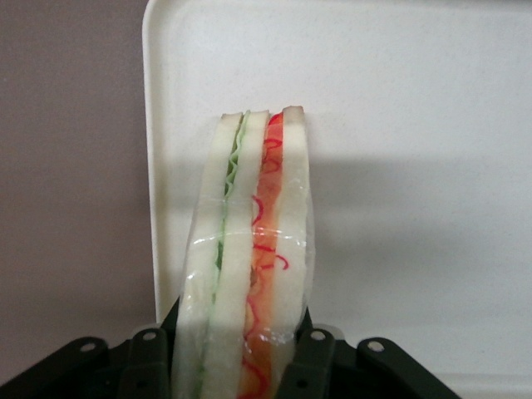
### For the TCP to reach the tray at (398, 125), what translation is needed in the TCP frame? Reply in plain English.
8.8 centimeters right, 9.3 centimeters up and 3.9 centimeters forward, relative to the hand.

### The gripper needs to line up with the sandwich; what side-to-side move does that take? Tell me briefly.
0.5 centimeters right, roughly.

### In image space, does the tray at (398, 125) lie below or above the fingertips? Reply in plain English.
In the picture, the tray at (398, 125) is above the fingertips.

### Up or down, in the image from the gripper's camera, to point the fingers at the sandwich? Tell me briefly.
Camera frame says up.

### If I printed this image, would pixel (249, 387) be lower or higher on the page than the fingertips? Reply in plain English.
Pixel (249, 387) is lower in the image.

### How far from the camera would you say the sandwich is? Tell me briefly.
12.4 centimeters from the camera.

